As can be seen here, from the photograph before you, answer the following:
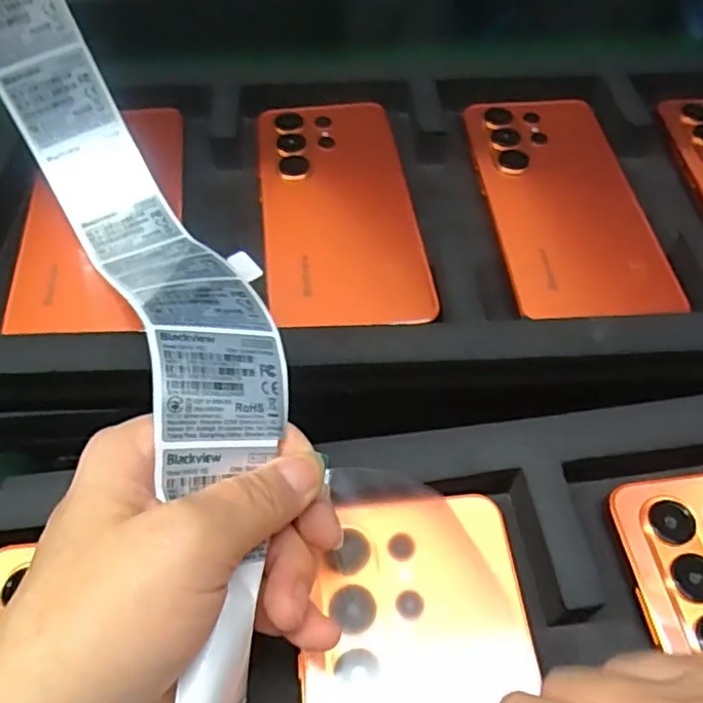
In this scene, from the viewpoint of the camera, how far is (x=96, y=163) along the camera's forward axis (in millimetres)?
304

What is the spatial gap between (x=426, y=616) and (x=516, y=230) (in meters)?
0.187

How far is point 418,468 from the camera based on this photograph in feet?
0.745

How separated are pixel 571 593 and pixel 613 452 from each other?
5.5cm

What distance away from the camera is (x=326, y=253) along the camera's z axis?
0.305 metres

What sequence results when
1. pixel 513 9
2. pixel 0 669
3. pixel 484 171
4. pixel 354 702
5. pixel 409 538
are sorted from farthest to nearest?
pixel 513 9
pixel 484 171
pixel 409 538
pixel 354 702
pixel 0 669

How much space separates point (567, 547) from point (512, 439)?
4.2cm

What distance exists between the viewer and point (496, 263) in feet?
0.994

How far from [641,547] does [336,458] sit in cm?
11.5

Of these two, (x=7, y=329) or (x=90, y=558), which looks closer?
(x=90, y=558)

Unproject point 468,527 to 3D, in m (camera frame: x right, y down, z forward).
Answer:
(0.043, 0.065, 0.231)

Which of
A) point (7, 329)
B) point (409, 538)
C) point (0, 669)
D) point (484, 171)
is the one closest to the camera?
point (0, 669)

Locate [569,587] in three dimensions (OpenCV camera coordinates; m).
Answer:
(0.072, 0.078, 0.208)

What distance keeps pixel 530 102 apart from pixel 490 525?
0.855 feet

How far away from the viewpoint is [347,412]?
25.9 centimetres

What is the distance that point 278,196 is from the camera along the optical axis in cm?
32.7

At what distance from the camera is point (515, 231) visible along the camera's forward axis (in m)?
0.310

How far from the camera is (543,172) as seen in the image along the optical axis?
338mm

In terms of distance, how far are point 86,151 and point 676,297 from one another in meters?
0.287

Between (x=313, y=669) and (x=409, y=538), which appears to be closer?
(x=313, y=669)

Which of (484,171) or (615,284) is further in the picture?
(484,171)

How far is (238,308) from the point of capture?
0.212 m

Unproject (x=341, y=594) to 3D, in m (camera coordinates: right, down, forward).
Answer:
(-0.003, 0.083, 0.214)
